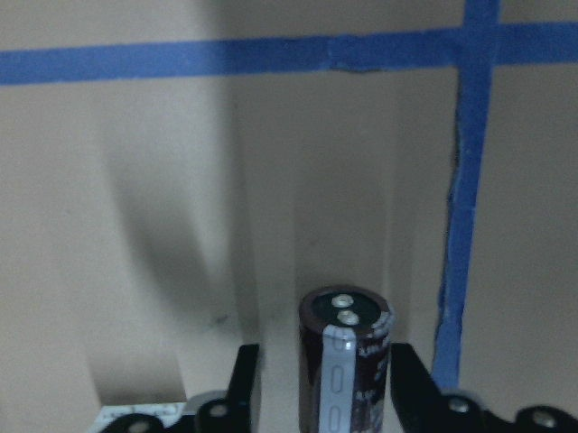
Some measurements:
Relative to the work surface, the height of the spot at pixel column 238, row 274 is 0 millimetres.
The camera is 132 millimetres above the work surface.
